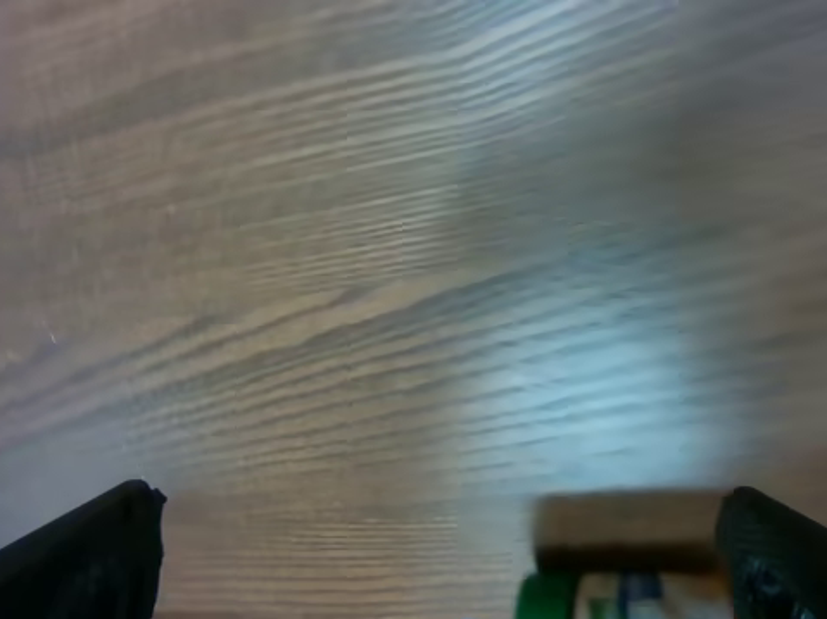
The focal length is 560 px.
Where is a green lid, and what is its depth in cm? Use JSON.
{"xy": [548, 592], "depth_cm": 23.7}
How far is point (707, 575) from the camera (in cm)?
23.4
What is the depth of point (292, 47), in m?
0.183
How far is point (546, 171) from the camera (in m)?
0.180
